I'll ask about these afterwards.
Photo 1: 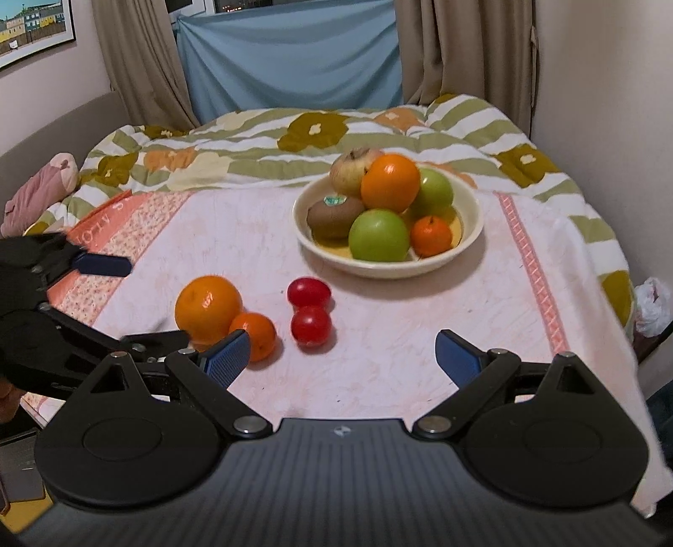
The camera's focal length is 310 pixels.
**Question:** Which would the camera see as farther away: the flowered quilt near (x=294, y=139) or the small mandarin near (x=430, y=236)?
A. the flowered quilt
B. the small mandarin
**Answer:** A

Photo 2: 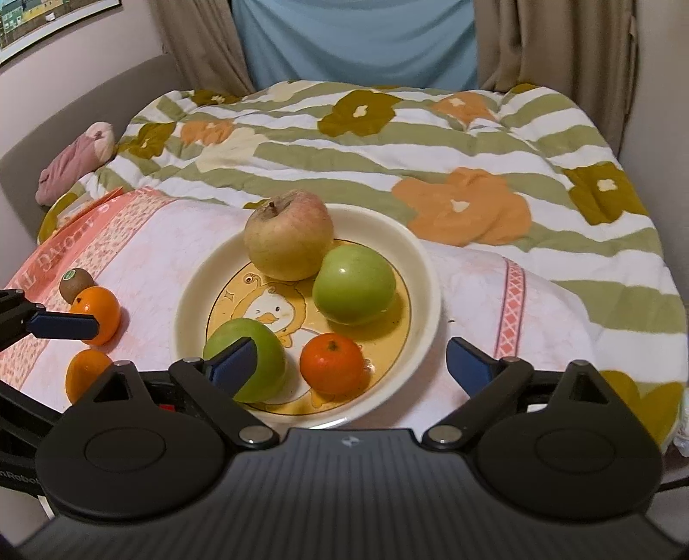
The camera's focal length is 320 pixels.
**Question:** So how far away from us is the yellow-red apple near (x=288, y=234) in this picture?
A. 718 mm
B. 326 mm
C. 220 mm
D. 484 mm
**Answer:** C

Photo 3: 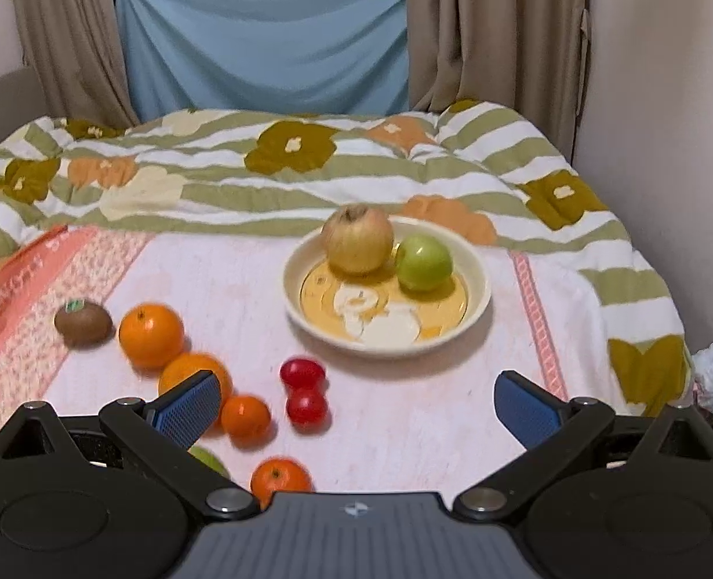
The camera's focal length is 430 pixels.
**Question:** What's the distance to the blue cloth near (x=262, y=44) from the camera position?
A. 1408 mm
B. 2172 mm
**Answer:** A

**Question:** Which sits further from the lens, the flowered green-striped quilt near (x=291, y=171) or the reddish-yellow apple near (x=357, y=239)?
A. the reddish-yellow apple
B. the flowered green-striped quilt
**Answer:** B

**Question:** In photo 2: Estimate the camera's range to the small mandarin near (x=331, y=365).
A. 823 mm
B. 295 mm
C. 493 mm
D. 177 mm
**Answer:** D

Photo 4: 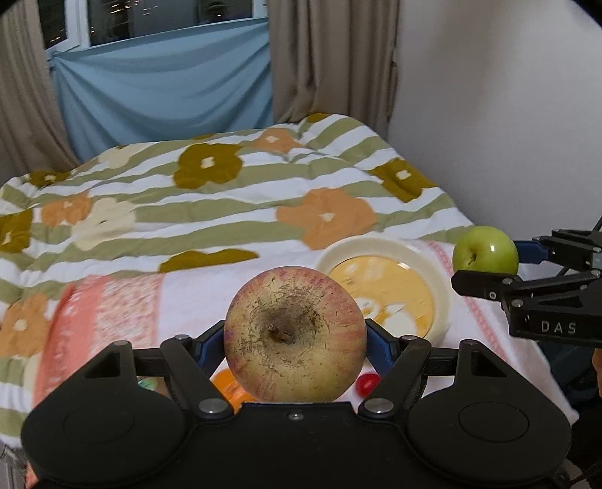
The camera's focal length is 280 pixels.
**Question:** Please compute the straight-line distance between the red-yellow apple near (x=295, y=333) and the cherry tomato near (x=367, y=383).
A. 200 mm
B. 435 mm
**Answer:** A

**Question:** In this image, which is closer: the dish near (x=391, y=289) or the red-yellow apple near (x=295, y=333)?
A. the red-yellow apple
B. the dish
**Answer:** A

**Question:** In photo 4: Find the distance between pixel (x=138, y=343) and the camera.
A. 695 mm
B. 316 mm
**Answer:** B

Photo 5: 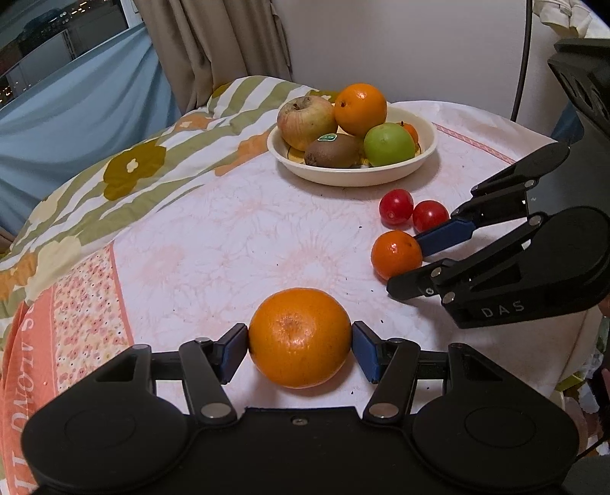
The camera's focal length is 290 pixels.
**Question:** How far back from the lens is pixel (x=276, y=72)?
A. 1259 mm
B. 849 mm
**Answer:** A

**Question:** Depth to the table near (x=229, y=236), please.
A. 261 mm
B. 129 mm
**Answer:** A

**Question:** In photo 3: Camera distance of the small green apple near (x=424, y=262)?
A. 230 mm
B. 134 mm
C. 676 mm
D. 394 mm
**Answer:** D

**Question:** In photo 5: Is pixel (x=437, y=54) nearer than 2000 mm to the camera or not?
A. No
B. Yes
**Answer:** B

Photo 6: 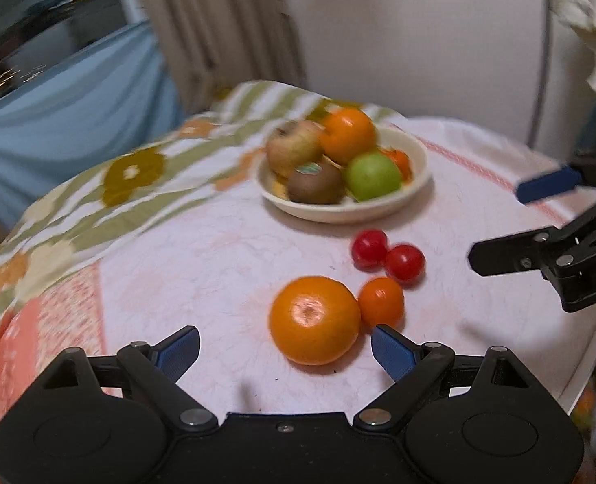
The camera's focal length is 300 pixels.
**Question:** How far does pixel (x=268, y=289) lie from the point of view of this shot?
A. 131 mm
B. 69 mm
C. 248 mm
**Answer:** C

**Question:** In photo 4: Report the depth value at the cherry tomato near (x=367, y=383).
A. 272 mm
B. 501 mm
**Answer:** A

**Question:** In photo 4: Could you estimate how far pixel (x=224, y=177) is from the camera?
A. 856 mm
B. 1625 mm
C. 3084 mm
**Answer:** A

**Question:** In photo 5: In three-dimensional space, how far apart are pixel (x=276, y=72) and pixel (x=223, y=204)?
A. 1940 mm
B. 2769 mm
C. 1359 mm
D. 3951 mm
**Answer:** C

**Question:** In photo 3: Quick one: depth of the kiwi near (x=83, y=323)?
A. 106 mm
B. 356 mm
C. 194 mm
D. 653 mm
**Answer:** B

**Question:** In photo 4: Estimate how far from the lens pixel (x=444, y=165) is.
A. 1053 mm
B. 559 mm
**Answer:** A

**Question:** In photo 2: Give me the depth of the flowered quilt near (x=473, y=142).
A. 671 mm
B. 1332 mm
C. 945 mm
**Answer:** A

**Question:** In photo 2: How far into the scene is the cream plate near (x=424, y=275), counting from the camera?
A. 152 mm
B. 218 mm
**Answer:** B

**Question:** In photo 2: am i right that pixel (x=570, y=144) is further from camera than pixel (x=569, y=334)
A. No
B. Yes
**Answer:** B

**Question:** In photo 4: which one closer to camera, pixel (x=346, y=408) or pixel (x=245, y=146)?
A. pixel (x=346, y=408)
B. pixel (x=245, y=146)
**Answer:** A

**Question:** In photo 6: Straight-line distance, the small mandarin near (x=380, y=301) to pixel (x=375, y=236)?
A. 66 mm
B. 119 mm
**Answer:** A

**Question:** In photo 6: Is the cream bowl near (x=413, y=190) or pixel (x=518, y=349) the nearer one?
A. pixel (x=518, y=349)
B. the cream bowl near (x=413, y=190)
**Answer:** A

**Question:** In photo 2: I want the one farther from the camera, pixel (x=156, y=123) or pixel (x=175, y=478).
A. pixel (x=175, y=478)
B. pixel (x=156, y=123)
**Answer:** B

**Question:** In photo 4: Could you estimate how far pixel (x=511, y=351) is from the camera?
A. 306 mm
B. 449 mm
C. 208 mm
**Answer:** A

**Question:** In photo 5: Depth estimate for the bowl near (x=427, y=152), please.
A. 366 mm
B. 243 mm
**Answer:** B

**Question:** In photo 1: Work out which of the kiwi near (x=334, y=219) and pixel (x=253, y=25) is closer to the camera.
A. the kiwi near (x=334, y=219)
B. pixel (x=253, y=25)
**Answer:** A

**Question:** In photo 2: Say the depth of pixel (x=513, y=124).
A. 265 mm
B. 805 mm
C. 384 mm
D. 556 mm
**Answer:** B

